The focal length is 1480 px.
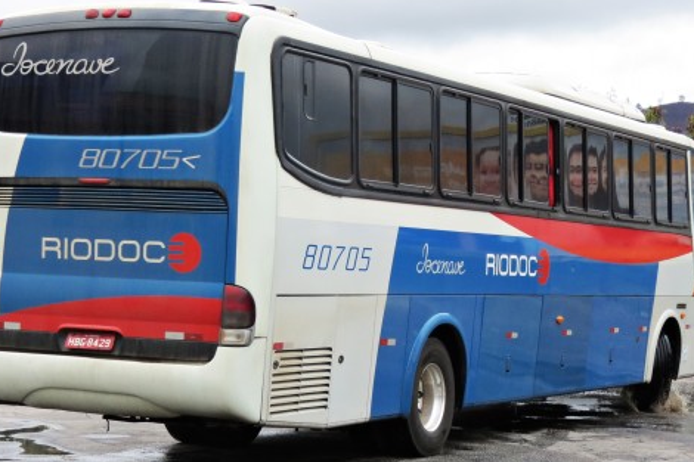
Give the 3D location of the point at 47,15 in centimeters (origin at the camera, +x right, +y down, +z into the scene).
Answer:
(-223, -161, 1098)

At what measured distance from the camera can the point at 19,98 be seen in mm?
10913

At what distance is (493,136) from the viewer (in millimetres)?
13840

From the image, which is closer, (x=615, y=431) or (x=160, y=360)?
(x=160, y=360)

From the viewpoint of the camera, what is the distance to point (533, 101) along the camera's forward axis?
14.7 metres

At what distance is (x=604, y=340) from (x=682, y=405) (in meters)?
2.65

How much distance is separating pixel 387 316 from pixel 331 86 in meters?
1.97

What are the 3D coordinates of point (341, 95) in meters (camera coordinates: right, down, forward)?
(-0.04, -1.04, 11.32)

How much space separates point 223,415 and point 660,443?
5.92m

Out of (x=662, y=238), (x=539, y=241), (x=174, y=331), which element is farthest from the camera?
(x=662, y=238)

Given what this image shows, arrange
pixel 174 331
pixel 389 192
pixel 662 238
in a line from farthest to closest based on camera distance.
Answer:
pixel 662 238
pixel 389 192
pixel 174 331

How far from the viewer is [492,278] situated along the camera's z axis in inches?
538

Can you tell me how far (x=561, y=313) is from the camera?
1523 cm

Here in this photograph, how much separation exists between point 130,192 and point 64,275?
787mm

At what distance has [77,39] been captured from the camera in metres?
10.8

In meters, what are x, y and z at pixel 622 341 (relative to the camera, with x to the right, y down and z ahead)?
(3.13, 1.26, 16.86)

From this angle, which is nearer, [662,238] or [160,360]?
[160,360]

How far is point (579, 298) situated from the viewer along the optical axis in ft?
51.2

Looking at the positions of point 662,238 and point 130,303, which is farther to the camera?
point 662,238

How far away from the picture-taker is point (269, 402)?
10.2m

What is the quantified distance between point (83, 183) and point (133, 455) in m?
2.83

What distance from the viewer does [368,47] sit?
11.9 meters

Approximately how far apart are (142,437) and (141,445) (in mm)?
550
